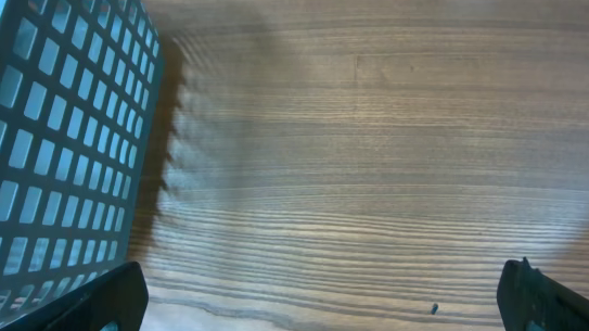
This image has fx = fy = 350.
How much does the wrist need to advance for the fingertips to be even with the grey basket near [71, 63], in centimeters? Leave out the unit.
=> 21.6
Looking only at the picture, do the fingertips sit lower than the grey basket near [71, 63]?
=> yes
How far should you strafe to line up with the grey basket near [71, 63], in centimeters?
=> 20.6 left
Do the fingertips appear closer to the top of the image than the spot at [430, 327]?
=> yes
